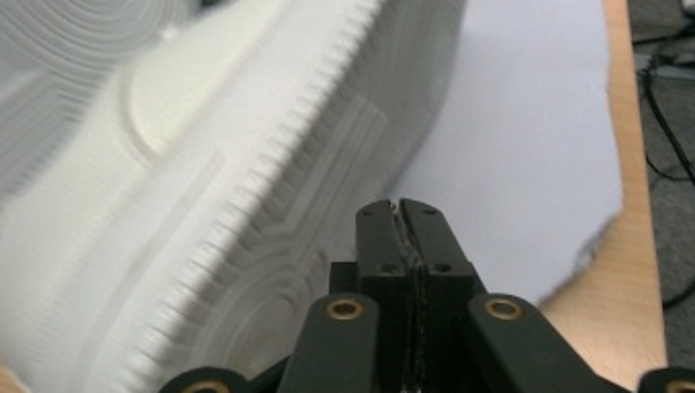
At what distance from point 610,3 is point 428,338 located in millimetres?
311

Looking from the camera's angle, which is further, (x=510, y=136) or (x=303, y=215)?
(x=510, y=136)

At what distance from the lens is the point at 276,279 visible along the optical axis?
13.1 cm

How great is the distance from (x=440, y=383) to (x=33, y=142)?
0.24 meters

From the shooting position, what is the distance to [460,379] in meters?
0.08

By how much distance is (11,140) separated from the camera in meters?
0.22

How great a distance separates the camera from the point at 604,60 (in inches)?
9.86

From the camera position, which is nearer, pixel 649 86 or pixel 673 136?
pixel 673 136

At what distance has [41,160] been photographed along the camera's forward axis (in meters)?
0.23

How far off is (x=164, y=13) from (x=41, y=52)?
0.08 metres

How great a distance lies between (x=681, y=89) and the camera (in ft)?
3.61

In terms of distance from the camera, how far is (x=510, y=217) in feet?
0.65

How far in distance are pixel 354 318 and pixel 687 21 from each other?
5.365 ft

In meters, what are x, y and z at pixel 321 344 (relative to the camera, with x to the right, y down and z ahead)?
(-0.004, 0.021, 0.063)

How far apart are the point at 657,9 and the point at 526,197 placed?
1.51 metres

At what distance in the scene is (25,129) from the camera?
0.738 ft

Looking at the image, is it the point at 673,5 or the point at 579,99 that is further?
the point at 673,5

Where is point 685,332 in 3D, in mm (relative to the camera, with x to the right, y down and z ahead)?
(603, 242, 765)

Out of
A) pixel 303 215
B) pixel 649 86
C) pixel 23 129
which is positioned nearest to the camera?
pixel 303 215

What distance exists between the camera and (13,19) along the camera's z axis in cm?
21.3

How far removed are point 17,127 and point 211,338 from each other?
7.09 inches

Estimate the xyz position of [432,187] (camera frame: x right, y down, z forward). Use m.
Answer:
(0.041, -0.004, 0.213)

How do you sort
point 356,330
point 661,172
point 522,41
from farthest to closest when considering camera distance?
point 661,172 > point 522,41 > point 356,330
